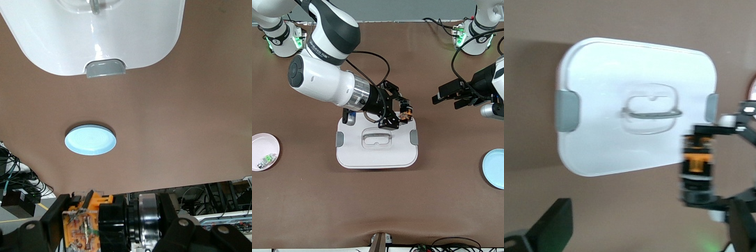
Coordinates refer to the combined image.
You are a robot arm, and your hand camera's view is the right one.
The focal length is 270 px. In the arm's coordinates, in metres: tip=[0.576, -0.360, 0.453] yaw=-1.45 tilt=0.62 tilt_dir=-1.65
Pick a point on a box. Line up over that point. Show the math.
Box: at (634, 106)
Where the gripper would land: (530, 108)
Error right in the image ≈ 0.149 m
Error up in the image ≈ 0.009 m
Image right, in the arm's axes = (cos(yaw), sin(yaw)) = (cos(-1.45), sin(-1.45)) = (0.121, -0.993)
Image up, in the arm's axes = (-sin(yaw), cos(yaw)) = (0.993, 0.121)
Move = error right × image right + error up × image up = 0.149 × (0.121, -0.993) + 0.009 × (0.993, 0.121) = (0.027, -0.147) m
Target = tip + move = (0.576, -0.360) + (0.027, -0.147) = (0.603, -0.507) m
Distance to move = √(0.027² + (-0.147)²) = 0.149 m
Lined up before moving (within 0.02 m)? 0.149 ≥ 0.02, so no
